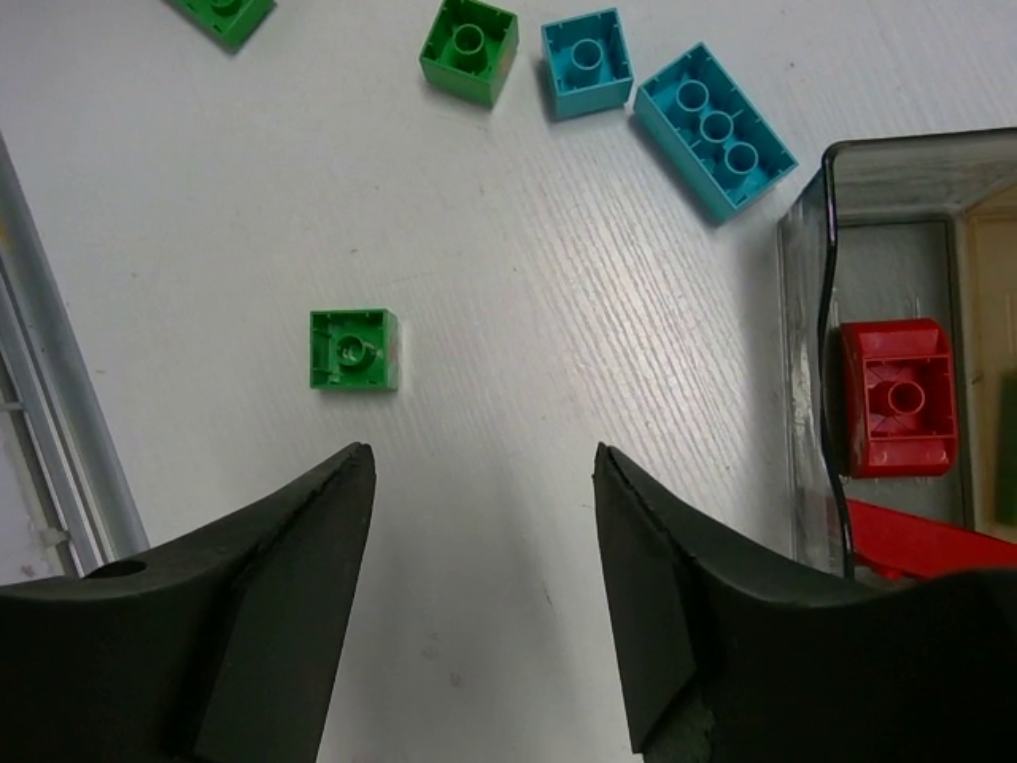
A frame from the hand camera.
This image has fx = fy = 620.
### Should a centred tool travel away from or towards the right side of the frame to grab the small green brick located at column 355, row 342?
Away from.

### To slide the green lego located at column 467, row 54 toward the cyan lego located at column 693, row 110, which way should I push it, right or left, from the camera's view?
Right.

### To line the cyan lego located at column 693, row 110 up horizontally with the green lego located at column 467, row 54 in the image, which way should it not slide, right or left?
Right.

